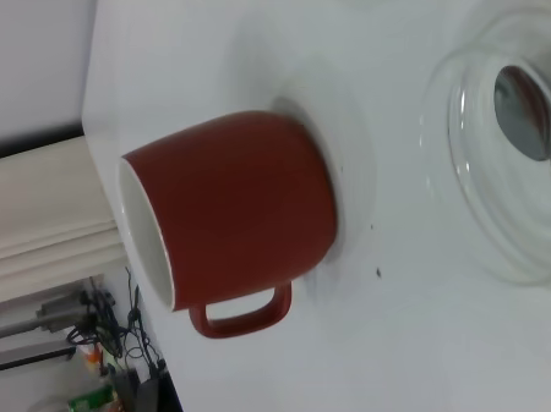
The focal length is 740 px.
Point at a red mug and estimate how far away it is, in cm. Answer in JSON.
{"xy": [228, 204], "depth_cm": 34.2}
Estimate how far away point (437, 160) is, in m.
0.287
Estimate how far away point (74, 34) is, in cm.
74.8
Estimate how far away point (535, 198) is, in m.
0.245
